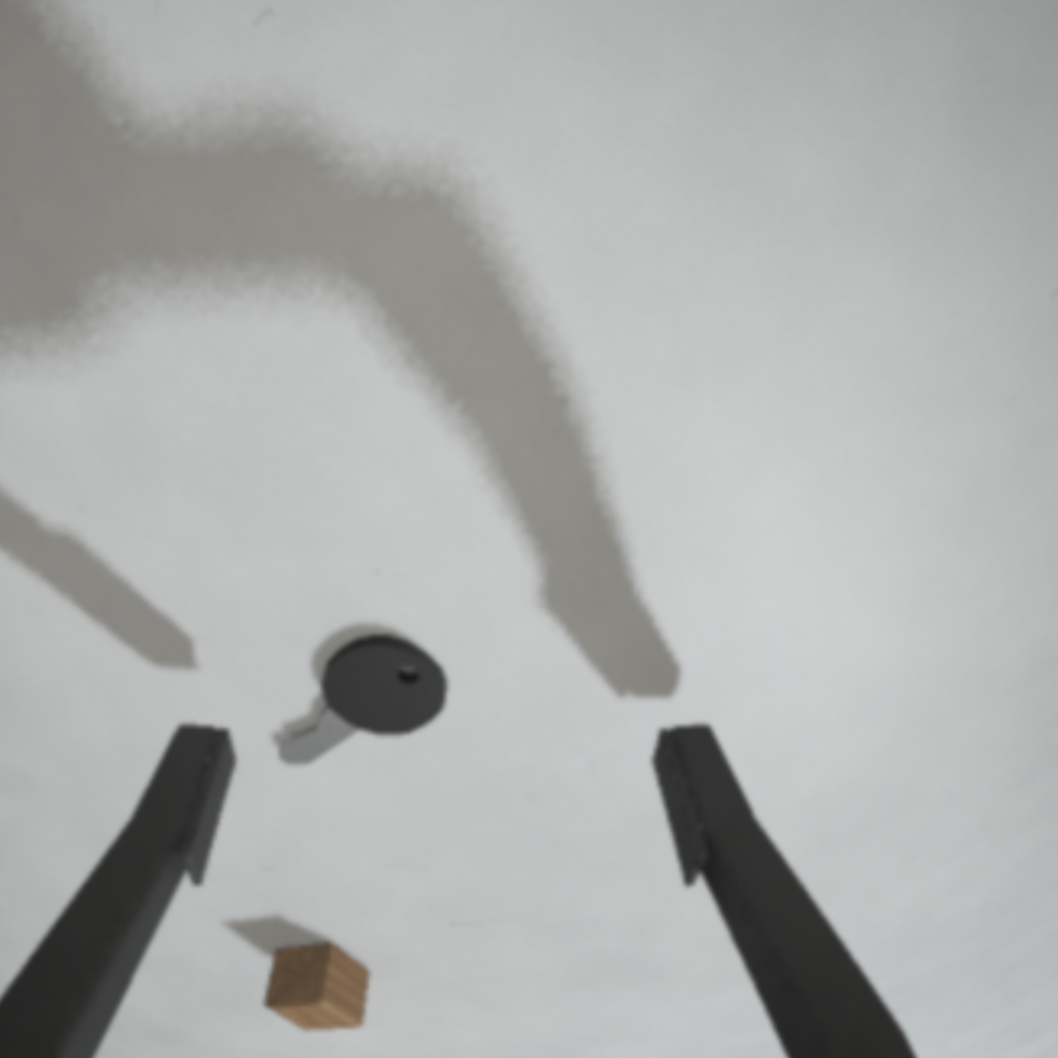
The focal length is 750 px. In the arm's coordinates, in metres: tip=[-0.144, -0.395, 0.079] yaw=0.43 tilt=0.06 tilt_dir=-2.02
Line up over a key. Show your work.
Key: at (370, 697)
Where the gripper would land: (447, 705)
Offset right in the image ~ -0.014 m
Offset up in the image ~ 0.004 m
Image right, in the arm's axes = (cos(yaw), sin(yaw)) = (cos(0.43), sin(0.43)) = (0.909, 0.417)
Image up, in the arm's axes = (-sin(yaw), cos(yaw)) = (-0.417, 0.909)
Move = offset right * image right + offset up * image up = -0.014 * (0.909, 0.417) + 0.004 * (-0.417, 0.909) = (-0.014, -0.002) m
New position = tip + move = (-0.144, -0.395) + (-0.014, -0.002) = (-0.158, -0.397) m
Length of the move = sqrt((-0.014)**2 + (-0.002)**2) = 0.014 m
Lined up before moving (within 0.02 m)? 0.014 < 0.02, so yes
